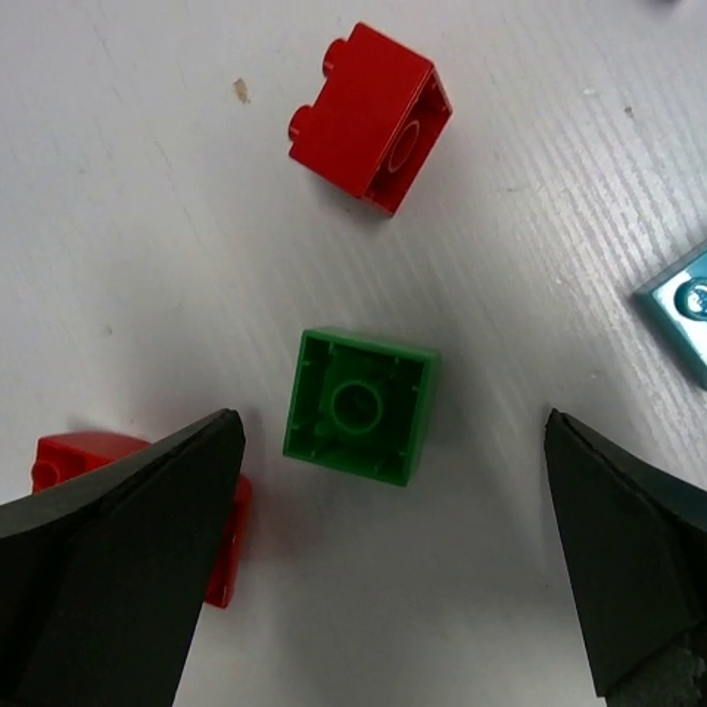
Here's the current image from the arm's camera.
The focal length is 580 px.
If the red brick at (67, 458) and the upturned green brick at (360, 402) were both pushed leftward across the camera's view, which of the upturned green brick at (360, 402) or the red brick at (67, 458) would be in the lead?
The red brick.
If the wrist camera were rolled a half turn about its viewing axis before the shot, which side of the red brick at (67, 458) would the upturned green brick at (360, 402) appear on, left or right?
Left.
